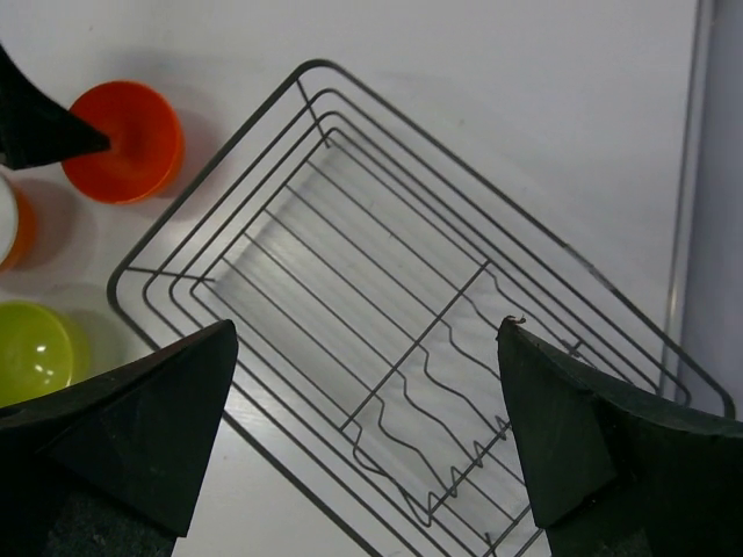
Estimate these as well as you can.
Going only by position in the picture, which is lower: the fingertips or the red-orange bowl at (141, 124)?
The fingertips
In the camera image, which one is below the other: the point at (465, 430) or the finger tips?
The point at (465, 430)
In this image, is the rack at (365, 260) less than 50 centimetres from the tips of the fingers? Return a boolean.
True
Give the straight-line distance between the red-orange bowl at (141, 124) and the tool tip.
40.2 centimetres
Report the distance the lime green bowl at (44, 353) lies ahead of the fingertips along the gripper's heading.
13.9 centimetres
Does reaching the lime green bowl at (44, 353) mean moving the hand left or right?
Left
